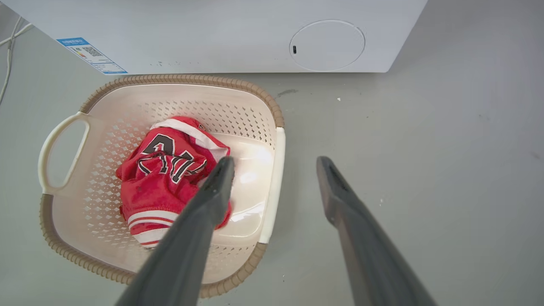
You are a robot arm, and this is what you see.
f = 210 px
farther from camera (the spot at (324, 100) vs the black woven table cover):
Not in the image.
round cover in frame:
Yes.
